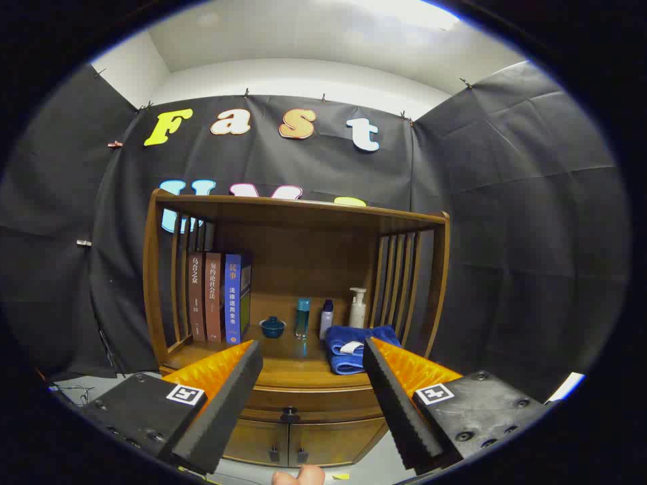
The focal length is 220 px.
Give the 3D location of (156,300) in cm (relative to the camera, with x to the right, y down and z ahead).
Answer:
(-30.9, 11.9, 30.8)

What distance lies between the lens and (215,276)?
48.2 centimetres

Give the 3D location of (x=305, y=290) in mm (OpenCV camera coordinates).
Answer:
(-56, 174, 678)

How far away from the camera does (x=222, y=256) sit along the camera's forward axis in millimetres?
493

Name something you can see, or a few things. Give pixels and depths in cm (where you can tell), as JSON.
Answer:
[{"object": "wooden cabinet", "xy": [296, 222]}, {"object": "folded blue towel", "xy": [358, 349]}, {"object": "small white bottle", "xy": [326, 318], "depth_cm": 58.3}, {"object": "countertop", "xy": [289, 367], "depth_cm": 41.0}, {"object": "pump bottle", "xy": [357, 308], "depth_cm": 60.0}, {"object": "small dark knob", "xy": [289, 411], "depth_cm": 31.6}]

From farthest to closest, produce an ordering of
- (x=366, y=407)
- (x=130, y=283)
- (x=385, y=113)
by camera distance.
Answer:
(x=385, y=113)
(x=130, y=283)
(x=366, y=407)

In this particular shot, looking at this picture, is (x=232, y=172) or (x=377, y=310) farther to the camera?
(x=232, y=172)

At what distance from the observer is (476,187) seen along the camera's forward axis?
2.489 feet

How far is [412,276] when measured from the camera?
470 mm

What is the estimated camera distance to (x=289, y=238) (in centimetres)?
68.3

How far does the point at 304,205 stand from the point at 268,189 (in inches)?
27.59

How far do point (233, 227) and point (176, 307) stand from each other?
351 millimetres

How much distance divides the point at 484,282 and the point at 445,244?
1.741 ft

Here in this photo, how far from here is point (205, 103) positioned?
0.978 m

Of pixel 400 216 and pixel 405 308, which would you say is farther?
pixel 405 308

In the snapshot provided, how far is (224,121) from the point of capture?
3.239ft

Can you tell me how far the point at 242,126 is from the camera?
999mm

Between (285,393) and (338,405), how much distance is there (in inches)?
4.69
